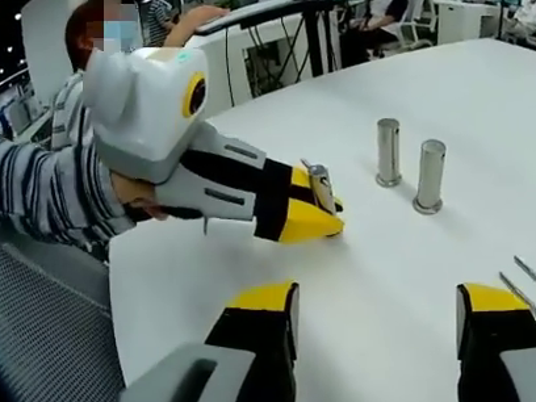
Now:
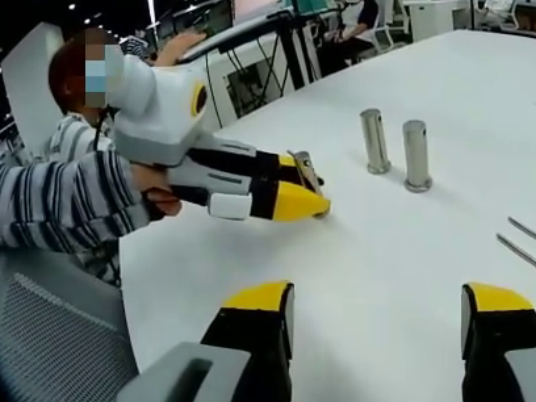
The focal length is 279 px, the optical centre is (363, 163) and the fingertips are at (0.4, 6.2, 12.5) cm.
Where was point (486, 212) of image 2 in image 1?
[493, 245]
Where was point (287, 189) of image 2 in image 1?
[297, 211]
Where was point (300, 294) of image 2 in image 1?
[304, 298]
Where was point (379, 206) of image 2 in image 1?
[387, 225]
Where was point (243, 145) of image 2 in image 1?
[251, 149]
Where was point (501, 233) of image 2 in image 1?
[504, 272]
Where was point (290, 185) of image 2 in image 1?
[302, 204]
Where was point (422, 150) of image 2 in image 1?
[437, 173]
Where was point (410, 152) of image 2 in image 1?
[424, 172]
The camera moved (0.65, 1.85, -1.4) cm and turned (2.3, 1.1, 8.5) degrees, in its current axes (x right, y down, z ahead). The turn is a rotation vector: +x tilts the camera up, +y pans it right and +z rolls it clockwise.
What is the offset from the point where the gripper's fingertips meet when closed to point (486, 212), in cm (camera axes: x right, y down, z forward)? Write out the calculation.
Match in image 1: (493, 245)
Lens distortion: too large to triangulate
Depth: about 21.6 cm
Right of the camera: about 10.4 cm
Down from the camera: about 4.1 cm
From the fingertips = (right, down, depth) - fingertips = (10.4, 4.1, 21.6) - (0.4, 6.2, 12.5) = (10.0, -2.1, 9.1) cm
Is that point where the fingertips would close? no
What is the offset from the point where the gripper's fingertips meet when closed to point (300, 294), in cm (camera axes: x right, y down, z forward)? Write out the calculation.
Match in image 1: (304, 298)
Lens distortion: too large to triangulate
Depth: about 18.1 cm
Right of the camera: about -4.5 cm
Down from the camera: about 9.4 cm
From the fingertips = (right, down, depth) - fingertips = (-4.5, 9.4, 18.1) - (0.4, 6.2, 12.5) = (-4.9, 3.2, 5.6) cm
Is that point where the fingertips would close? no
